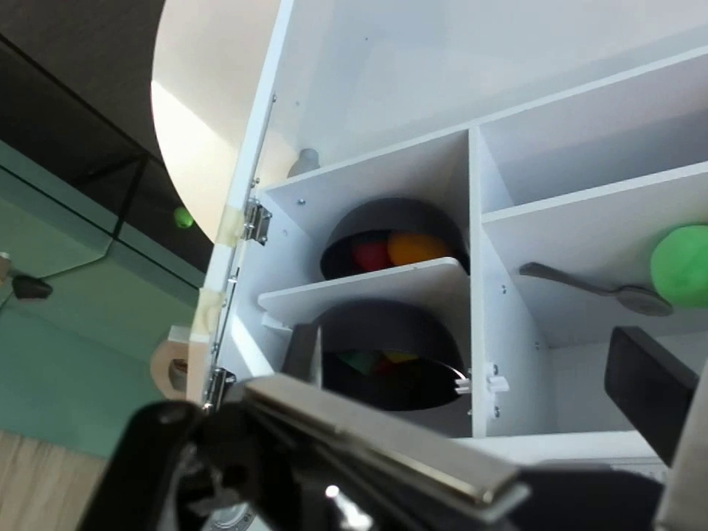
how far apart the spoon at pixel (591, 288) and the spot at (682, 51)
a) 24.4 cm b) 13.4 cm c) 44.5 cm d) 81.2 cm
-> a
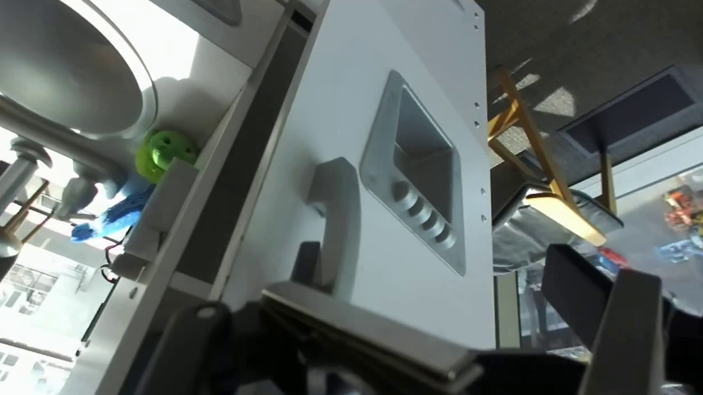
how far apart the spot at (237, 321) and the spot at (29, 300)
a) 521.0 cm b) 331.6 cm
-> a
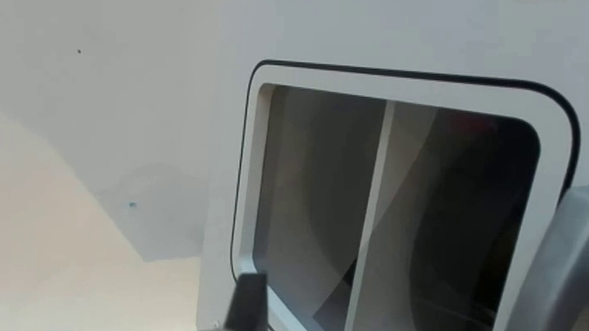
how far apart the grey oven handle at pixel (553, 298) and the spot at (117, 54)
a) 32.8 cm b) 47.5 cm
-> a
